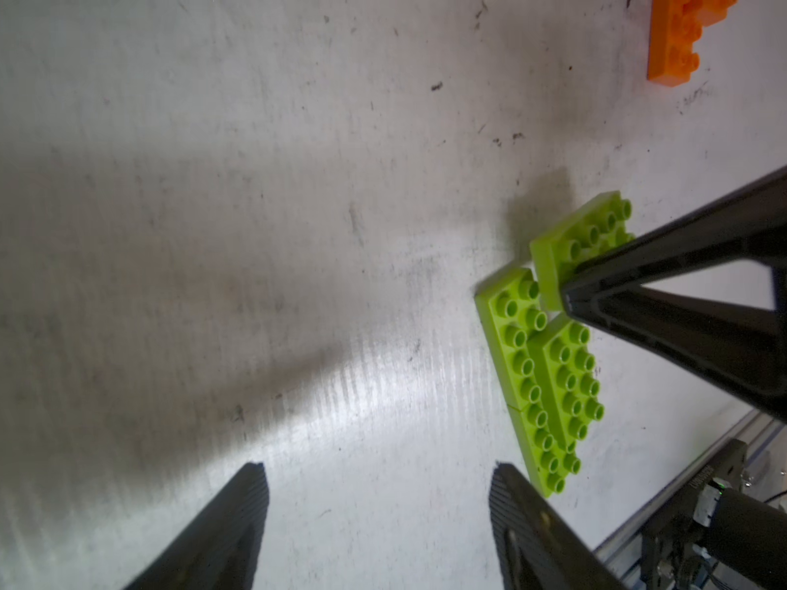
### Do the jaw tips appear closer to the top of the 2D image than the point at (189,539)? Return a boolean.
True

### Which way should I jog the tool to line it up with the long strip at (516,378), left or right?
right

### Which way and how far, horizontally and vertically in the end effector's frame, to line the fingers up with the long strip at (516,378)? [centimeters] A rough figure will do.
right 7, then down 2

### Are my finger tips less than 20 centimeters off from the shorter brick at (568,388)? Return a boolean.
True

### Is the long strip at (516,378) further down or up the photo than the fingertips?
Up

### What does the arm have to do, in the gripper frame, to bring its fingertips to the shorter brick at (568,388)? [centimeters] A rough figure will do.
right 10, then down 3, then forward 7

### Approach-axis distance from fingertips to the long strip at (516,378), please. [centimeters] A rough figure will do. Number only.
7

